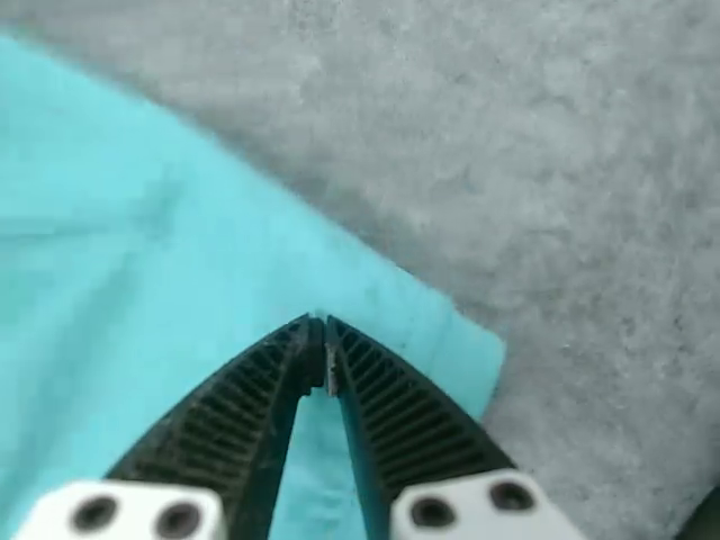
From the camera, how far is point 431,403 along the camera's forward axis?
100 mm

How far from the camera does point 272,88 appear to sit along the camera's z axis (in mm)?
137

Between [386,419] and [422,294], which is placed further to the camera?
[422,294]

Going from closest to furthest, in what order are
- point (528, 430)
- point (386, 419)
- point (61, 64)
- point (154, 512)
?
point (154, 512) < point (386, 419) < point (61, 64) < point (528, 430)

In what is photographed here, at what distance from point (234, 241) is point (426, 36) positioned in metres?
0.07

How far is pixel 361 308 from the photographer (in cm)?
14.0

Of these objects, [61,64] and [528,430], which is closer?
[61,64]

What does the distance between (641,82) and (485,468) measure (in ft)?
0.37

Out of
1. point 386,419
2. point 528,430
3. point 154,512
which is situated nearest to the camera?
point 154,512

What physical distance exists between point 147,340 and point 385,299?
6.7cm

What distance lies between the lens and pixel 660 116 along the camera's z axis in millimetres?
140

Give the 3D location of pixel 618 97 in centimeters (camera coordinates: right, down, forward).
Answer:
(7.2, -4.5, 13.9)

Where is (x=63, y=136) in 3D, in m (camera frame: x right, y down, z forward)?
(-0.078, -0.034, 0.138)

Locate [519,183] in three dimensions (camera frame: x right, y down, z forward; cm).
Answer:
(4.6, -2.2, 14.3)

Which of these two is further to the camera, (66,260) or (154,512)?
(66,260)

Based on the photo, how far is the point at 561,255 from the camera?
0.480 feet

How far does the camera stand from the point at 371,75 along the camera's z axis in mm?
137

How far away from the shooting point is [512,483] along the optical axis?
0.258 feet

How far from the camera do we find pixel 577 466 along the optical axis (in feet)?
0.52

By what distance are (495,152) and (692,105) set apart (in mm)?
55

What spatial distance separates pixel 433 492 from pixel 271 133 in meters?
0.10

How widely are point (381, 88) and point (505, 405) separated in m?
0.10

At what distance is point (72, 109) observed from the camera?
0.14 m
